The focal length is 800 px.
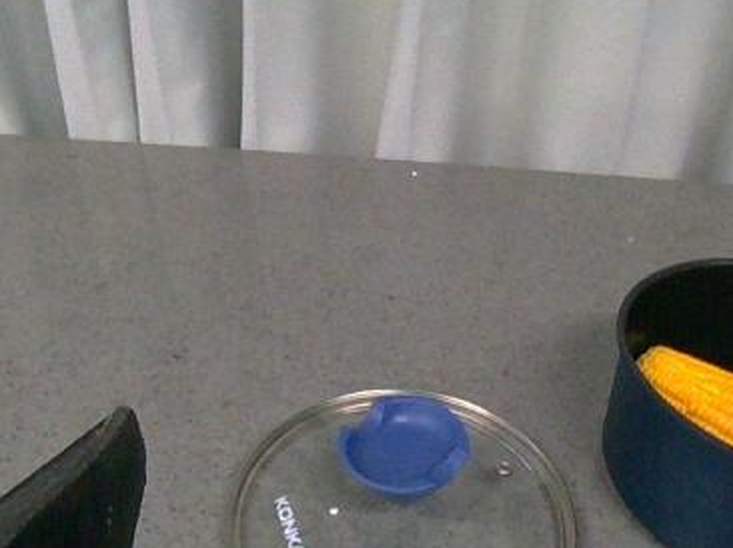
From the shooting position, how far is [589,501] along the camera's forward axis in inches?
15.95

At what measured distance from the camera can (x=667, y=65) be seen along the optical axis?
675 mm

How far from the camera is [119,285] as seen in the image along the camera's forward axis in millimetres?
575

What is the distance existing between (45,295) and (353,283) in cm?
21.6

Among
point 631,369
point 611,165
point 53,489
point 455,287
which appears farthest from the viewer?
point 611,165

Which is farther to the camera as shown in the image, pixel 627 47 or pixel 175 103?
pixel 175 103

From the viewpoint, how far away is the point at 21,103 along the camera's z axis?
0.786m

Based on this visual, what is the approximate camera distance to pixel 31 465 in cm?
42.4

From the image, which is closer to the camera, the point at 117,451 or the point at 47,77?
the point at 117,451

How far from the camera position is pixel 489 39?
2.283ft

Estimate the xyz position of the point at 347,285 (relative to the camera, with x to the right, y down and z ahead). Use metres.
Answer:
(-0.013, 0.008, 0.575)

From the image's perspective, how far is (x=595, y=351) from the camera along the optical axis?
510mm

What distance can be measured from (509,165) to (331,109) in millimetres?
176

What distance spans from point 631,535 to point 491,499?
0.070 meters

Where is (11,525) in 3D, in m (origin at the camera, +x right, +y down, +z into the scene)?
(-0.034, 0.024, 0.077)

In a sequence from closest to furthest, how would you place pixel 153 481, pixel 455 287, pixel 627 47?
pixel 153 481, pixel 455 287, pixel 627 47

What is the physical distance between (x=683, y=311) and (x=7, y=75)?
0.645 meters

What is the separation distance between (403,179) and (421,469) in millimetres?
400

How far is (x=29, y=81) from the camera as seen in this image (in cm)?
77.7

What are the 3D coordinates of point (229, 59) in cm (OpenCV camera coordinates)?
(-12.6, -19.8, 73.8)

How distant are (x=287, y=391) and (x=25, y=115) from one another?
0.487 metres

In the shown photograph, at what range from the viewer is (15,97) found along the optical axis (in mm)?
780
